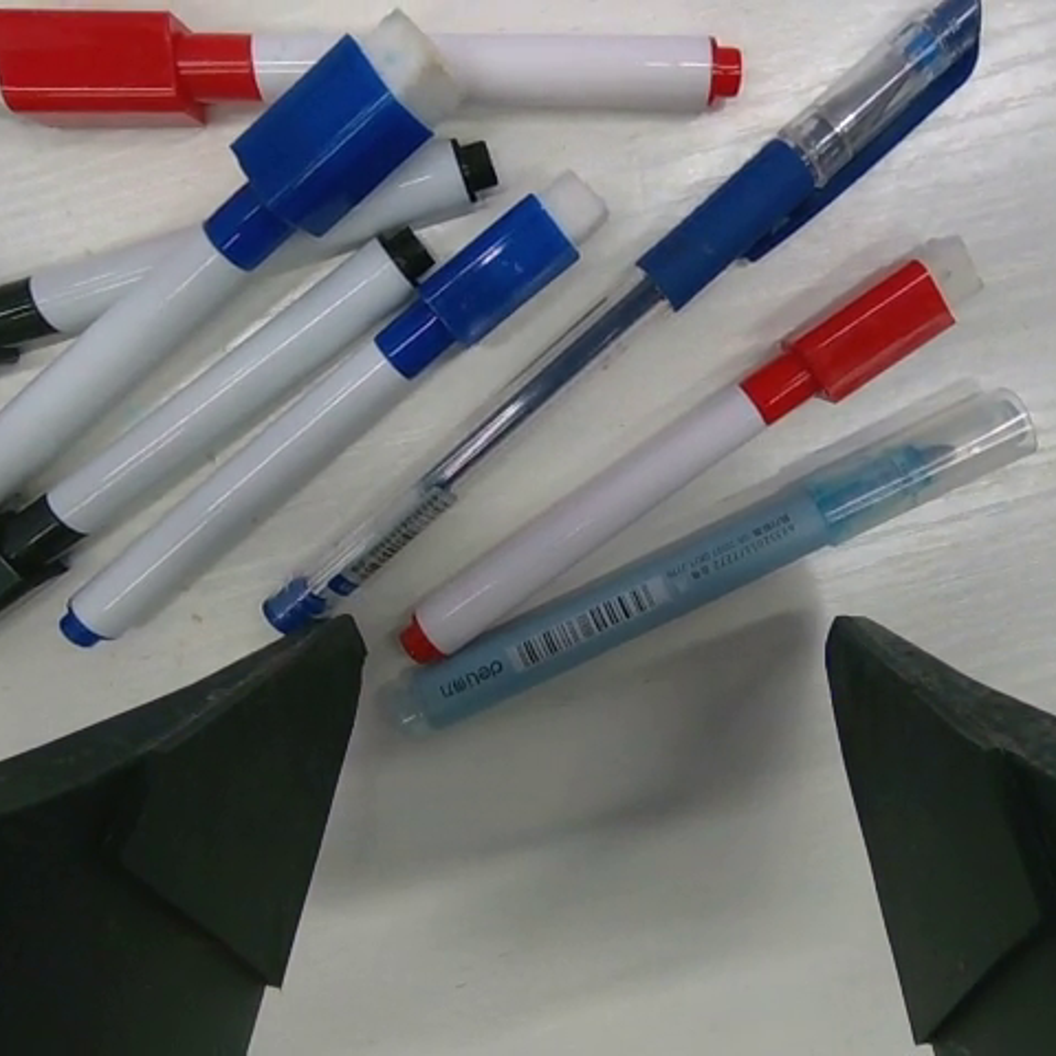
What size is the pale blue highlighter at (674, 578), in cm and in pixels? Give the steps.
Physical size ≈ 12.3 cm
Edges: (392, 712), (1027, 411)
Apparent size = sqrt((1027 - 392)^2 + (712 - 411)^2) = 703 px
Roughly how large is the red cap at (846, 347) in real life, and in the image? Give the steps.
Physical size ≈ 3.3 cm
Edges: (758, 407), (937, 287)
Apparent size = sqrt((937 - 758)^2 + (407 - 287)^2) = 216 px
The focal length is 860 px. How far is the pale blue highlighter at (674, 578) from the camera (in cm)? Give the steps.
Depth = focal length * physical size / apparent size = 860 * 12.3 / 703 = 15.0 cm
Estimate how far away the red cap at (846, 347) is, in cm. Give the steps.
Depth = focal length * physical size / apparent size = 860 * 3.3 / 216 = 13.1 cm
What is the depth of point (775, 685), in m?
0.16
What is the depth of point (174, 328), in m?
0.13
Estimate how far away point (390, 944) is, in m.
0.17
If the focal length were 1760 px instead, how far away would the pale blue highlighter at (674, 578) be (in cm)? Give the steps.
Depth = focal length * physical size / apparent size = 1760 * 12.3 / 703 = 30.8 cm
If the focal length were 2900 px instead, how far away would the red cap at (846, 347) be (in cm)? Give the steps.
Depth = focal length * physical size / apparent size = 2900 * 3.3 / 216 = 44.3 cm
